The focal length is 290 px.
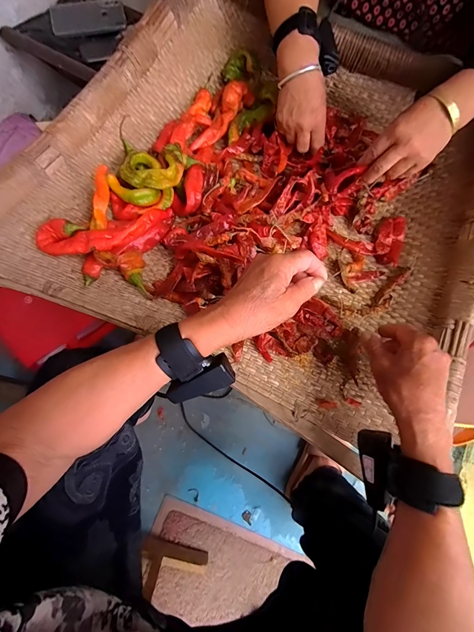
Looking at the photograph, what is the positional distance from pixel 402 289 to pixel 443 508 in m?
0.286

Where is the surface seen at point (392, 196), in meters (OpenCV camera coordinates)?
(0.268, -0.206, 0.503)

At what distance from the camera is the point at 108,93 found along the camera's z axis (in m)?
0.418

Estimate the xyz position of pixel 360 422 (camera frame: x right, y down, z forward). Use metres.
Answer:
(0.154, 0.133, 0.365)

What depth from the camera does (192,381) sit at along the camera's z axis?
0.294 metres

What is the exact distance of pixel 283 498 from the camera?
68.9 cm

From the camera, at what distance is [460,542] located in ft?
0.744

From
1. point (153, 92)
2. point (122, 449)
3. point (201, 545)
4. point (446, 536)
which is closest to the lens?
point (446, 536)

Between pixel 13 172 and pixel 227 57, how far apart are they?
1.418ft

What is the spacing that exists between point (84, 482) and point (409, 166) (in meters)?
0.557

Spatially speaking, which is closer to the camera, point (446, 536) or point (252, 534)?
point (446, 536)

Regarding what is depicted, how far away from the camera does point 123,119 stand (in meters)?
0.448

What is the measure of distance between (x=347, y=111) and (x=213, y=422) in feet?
2.389

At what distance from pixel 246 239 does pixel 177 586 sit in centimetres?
71.3

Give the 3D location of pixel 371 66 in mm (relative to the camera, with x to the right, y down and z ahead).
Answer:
(227, -419, 491)

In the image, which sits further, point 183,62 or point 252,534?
point 252,534

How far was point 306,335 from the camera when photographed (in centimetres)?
40.5

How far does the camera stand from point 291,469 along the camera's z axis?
2.307 feet

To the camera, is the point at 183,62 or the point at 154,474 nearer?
the point at 183,62

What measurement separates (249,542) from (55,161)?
31.60 inches

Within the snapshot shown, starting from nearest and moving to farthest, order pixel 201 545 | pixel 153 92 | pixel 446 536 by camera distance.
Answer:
pixel 446 536, pixel 153 92, pixel 201 545

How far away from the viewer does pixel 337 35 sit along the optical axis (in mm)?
472

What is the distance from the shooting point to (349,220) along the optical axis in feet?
1.594
